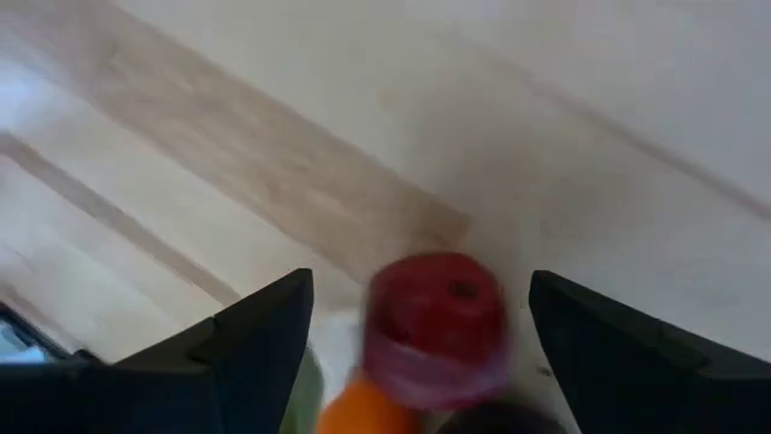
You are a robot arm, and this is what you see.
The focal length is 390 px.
1. teleop here, will the red fruit fit between the pads at 1.7 cm open? Return a boolean.
false
2. The red fruit is how far from the camera?
10.9 cm
